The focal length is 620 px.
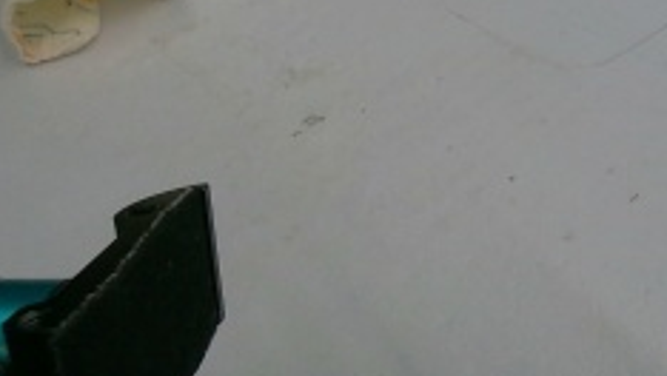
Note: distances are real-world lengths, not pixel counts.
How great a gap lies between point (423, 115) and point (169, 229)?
0.17 m

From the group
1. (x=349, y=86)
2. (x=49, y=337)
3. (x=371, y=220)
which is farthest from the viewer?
(x=349, y=86)

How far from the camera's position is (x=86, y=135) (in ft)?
0.85

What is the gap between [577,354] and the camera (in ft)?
0.57

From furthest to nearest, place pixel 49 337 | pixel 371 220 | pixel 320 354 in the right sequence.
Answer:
pixel 371 220, pixel 320 354, pixel 49 337

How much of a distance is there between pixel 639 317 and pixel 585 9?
0.17m

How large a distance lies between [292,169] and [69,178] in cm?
8.3

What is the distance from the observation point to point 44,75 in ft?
0.96

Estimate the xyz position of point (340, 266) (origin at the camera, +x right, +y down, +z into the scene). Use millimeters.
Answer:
(3, 25, 202)

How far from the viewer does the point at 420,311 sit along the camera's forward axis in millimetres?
187

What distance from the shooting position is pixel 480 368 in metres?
0.17

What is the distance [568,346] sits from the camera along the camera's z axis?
17.5 cm

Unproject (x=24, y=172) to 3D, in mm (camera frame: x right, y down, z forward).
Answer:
(-115, -6, 248)

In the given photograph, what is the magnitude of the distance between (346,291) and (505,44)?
14.8 cm

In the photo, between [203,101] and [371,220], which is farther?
[203,101]

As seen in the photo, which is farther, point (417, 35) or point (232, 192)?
point (417, 35)

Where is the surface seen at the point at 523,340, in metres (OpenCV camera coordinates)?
(0.056, 0.045, 0.177)

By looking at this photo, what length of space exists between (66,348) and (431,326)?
0.13 meters

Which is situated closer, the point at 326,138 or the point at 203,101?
the point at 326,138

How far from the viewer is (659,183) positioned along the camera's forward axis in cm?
21.2

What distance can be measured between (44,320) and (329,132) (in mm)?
185

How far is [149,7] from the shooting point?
325mm

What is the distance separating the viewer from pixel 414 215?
213 mm
